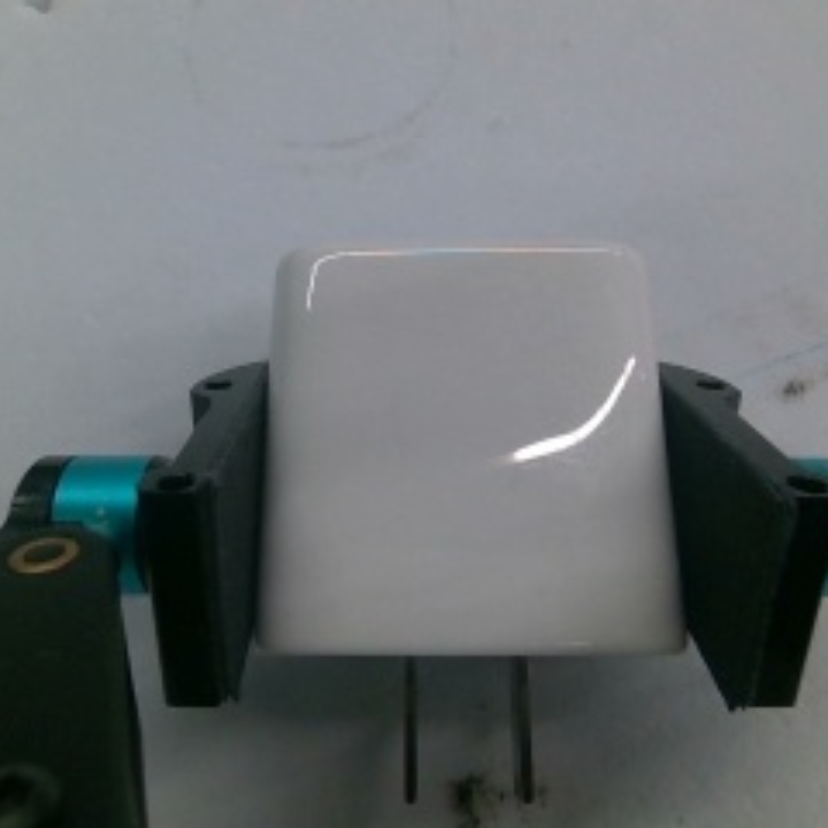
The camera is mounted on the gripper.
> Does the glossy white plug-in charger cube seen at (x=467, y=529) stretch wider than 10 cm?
nope
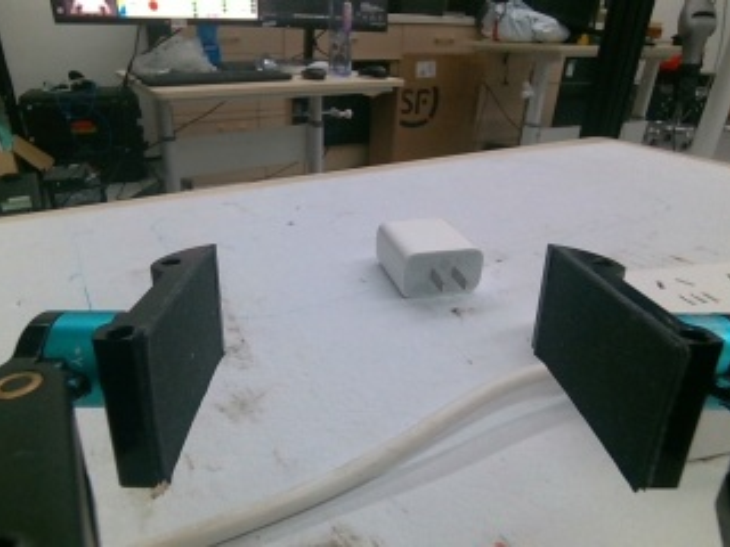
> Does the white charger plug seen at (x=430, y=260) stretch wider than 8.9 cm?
nope
